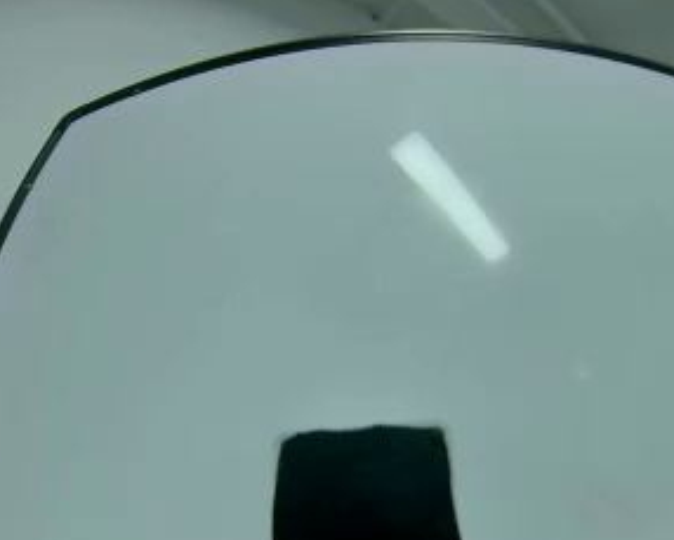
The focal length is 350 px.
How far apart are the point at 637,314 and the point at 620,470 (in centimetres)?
7.1

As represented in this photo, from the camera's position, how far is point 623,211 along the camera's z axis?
0.162 meters

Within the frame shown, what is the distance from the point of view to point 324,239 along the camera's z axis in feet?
0.568

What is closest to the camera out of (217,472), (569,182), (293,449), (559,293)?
(293,449)

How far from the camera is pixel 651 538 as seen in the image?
0.247ft

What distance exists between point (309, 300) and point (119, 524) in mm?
127

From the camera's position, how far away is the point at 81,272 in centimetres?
19.6

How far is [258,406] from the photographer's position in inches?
5.18

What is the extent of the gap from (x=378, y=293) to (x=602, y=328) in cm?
9.8

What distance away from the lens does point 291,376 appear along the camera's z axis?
0.448 ft

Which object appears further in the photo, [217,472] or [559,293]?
[559,293]

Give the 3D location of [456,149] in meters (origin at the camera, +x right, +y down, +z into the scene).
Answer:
(0.064, -0.069, 0.198)

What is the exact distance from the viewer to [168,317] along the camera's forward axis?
0.164 metres

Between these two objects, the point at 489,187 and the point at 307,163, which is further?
the point at 307,163

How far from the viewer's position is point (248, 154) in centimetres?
22.1

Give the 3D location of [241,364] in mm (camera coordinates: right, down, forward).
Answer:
(-40, 38, 143)

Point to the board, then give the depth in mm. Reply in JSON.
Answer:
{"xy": [609, 376], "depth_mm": 115}

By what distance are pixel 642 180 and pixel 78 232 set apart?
0.344m
